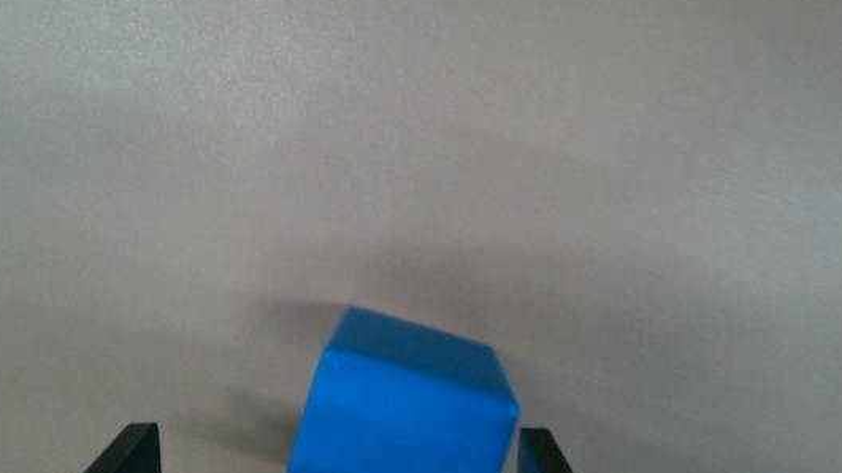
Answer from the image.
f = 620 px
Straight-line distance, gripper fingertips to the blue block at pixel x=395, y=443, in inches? About 1.0 in
